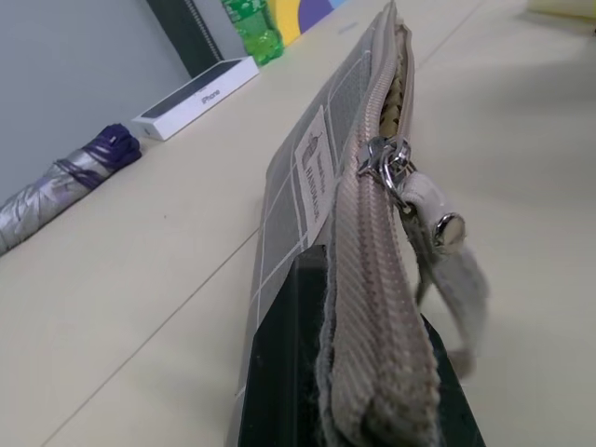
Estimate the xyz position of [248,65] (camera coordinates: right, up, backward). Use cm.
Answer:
(-7.3, 23.7, -54.5)

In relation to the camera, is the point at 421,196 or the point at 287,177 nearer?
the point at 421,196

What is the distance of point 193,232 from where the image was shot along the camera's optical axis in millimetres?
275

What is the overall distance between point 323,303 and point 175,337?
0.154 metres

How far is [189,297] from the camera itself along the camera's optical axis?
0.220 meters

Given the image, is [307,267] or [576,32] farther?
[576,32]

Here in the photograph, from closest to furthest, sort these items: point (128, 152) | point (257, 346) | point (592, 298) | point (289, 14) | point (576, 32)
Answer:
point (257, 346)
point (592, 298)
point (576, 32)
point (128, 152)
point (289, 14)

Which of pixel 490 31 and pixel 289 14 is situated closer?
pixel 490 31

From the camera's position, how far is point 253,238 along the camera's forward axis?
0.237 m

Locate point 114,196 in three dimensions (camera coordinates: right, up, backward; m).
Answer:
(-0.208, 0.032, -0.416)

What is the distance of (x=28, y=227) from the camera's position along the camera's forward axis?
16.51 inches

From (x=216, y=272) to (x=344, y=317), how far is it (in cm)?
17.6

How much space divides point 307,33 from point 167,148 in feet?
1.093

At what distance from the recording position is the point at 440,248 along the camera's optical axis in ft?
0.232

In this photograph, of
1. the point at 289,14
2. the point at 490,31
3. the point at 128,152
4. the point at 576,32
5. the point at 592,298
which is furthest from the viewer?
the point at 289,14

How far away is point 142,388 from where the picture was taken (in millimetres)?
179

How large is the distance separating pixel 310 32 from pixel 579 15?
0.433 metres

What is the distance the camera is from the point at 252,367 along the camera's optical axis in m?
0.067

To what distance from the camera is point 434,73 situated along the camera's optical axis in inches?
12.12

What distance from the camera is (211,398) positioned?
0.513ft

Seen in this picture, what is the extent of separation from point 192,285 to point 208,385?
0.076 meters

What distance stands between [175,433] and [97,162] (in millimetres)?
397

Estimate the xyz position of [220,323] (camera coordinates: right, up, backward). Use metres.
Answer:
(-0.040, -0.052, -0.192)
